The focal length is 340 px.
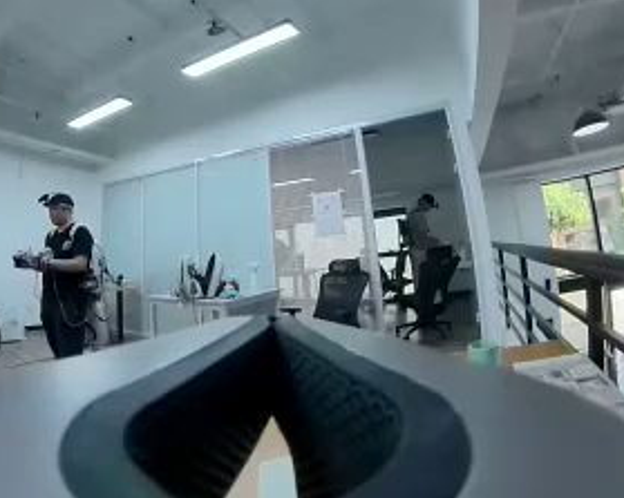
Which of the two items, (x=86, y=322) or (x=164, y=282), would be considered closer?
(x=86, y=322)

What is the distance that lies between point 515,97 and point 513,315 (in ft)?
12.37

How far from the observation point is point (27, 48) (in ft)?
9.37

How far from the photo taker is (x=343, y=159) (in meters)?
3.45

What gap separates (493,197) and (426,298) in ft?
9.81

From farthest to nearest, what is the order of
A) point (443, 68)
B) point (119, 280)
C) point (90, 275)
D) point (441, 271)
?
1. point (119, 280)
2. point (441, 271)
3. point (443, 68)
4. point (90, 275)

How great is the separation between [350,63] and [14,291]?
5.57 metres

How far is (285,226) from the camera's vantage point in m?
3.73

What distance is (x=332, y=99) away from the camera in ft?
11.38

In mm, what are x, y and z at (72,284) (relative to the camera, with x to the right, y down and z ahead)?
(-1768, 360, 2235)

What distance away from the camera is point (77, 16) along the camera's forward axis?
2562mm

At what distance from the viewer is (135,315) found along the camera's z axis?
4578 mm

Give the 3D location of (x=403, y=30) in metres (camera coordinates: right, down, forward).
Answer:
(1.069, -2.310, 3.100)

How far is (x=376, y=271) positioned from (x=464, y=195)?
1102 mm

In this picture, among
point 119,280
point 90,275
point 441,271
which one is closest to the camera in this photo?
point 90,275

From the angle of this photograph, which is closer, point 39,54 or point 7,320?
point 39,54

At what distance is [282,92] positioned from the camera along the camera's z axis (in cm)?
370.7

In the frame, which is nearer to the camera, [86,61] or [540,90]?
[86,61]

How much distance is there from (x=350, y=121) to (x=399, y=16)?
1.37 metres

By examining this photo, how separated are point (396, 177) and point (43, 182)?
581.0 centimetres

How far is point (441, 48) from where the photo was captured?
9.725ft

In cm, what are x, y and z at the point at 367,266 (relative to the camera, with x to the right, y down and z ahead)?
(54.7, 18.3, 338.5)

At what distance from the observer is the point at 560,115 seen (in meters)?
4.74
